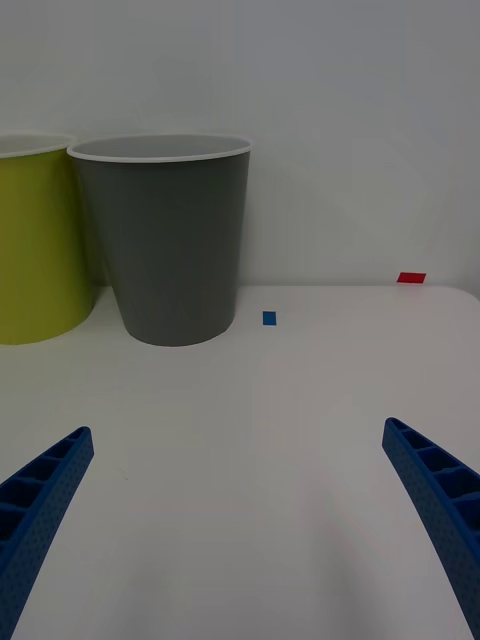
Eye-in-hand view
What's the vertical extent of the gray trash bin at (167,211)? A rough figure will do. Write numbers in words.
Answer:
twenty-three centimetres
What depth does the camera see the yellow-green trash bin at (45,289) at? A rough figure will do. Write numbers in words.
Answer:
forty-eight centimetres
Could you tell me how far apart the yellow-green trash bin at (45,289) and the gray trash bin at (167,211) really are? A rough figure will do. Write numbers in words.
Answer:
twenty centimetres
